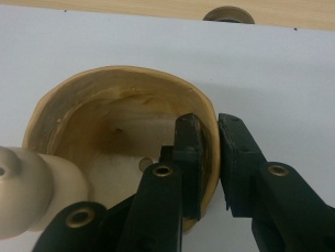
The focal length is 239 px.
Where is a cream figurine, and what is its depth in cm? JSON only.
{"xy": [5, 188], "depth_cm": 6.3}
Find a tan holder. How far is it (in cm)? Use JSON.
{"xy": [120, 104], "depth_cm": 11.0}
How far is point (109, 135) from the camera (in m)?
0.129
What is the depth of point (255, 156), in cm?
7.3
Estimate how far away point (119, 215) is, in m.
0.061
